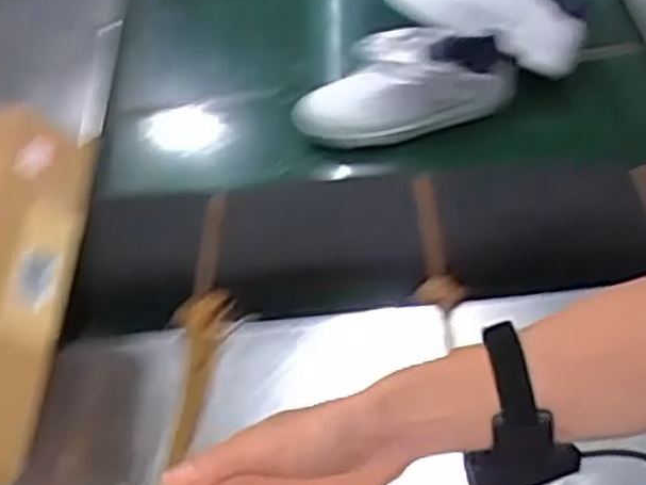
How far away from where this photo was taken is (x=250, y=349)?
2.796 feet

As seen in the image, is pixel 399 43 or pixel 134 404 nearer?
pixel 134 404

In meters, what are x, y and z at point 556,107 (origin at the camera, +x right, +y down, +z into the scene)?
(0.319, -0.185, 1.116)

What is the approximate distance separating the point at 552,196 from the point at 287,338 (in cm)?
32.5

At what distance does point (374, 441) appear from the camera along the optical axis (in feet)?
1.579

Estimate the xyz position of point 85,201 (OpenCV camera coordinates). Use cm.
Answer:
(-22.8, -3.9, 81.9)

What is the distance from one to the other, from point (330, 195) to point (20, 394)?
0.384 metres

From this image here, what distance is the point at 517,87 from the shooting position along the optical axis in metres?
1.088

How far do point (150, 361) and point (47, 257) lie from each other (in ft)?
0.526

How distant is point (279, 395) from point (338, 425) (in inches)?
14.49

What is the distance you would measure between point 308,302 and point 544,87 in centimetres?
44.1

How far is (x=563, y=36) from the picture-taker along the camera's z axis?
107.1cm

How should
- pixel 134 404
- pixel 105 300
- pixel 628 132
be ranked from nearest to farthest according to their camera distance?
pixel 134 404 → pixel 105 300 → pixel 628 132

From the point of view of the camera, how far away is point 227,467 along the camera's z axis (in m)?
0.456

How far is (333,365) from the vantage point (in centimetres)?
84.8

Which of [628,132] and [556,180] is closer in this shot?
[556,180]

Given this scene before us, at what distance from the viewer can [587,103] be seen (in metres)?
1.130

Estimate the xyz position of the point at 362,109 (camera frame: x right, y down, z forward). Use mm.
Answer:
(50, -167, 1040)

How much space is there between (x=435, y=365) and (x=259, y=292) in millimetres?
467

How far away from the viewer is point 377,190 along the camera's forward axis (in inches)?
37.62

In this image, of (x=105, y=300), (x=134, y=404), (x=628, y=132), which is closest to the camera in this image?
(x=134, y=404)

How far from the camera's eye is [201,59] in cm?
149.7

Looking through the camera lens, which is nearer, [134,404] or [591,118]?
[134,404]
